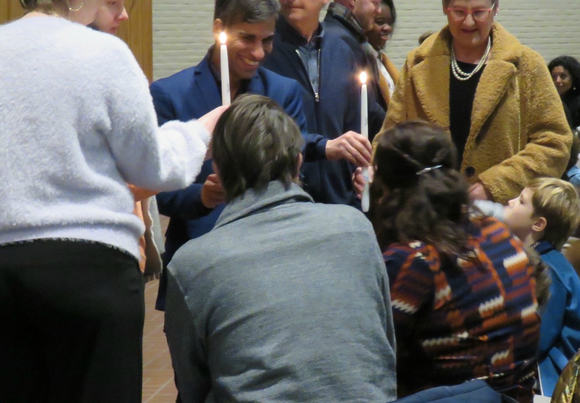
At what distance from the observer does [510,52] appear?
647 centimetres

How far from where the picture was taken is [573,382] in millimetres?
4859

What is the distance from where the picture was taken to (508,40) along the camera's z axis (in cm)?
656

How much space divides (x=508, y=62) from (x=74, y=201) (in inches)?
109

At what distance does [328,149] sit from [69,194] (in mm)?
1962

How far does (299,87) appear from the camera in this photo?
6.03 meters

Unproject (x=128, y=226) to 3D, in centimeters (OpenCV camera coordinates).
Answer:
(-29, 5, 400)

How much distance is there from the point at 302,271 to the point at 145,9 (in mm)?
14281

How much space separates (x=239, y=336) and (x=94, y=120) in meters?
0.45

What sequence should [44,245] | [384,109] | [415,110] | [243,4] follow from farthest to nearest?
[384,109], [415,110], [243,4], [44,245]

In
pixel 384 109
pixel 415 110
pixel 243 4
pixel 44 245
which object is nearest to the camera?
pixel 44 245

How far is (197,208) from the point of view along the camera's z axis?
5.49 metres

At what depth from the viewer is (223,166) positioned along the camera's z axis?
13.6ft

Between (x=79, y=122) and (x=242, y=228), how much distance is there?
1.15 ft

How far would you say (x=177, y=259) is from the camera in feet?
13.0

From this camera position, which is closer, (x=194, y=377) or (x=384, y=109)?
(x=194, y=377)

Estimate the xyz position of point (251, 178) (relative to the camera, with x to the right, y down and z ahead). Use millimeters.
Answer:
(-71, -43, 4085)

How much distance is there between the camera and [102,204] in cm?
392

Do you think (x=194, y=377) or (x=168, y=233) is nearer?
(x=194, y=377)

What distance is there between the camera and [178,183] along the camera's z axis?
4113 mm

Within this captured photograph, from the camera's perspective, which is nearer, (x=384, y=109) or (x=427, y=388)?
(x=427, y=388)

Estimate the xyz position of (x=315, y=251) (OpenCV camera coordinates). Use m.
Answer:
(0.04, 0.09, 3.89)

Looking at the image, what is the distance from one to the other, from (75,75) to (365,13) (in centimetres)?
482
